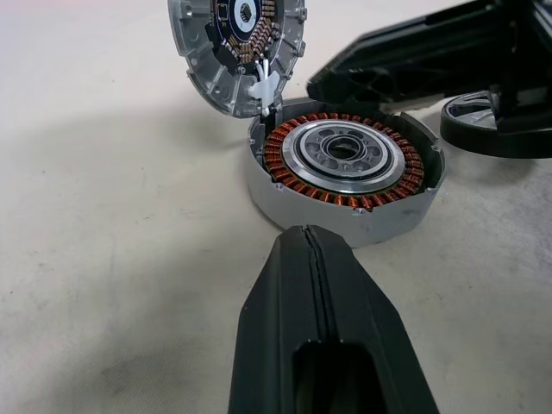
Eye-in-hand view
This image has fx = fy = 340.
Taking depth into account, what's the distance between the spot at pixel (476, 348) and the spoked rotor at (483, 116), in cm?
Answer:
Looks like 14.2 cm.
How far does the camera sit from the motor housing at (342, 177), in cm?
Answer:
It's roughly 15.1 cm from the lens.
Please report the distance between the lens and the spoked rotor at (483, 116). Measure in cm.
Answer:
About 20.1 cm from the camera.
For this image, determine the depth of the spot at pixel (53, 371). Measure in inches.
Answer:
Approximately 4.3 in.
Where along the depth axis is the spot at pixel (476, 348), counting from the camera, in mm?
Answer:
It's 121 mm away.
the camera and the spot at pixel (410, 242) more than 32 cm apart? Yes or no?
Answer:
no
